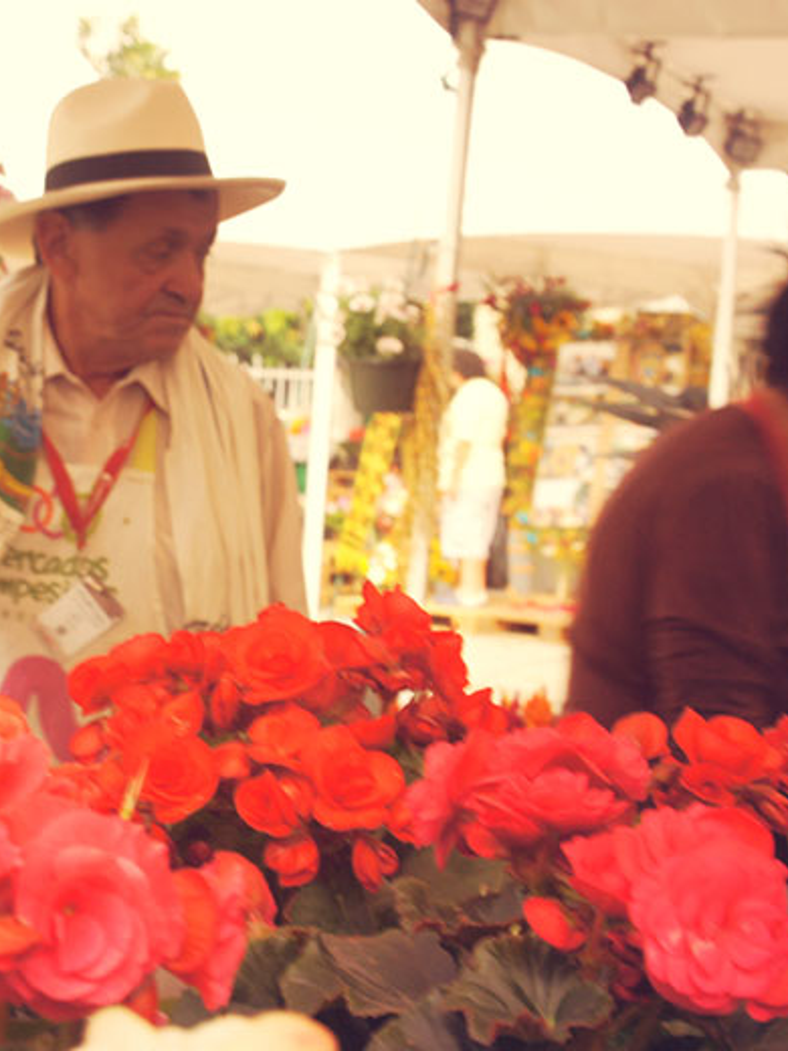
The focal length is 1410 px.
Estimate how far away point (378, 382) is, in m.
6.438
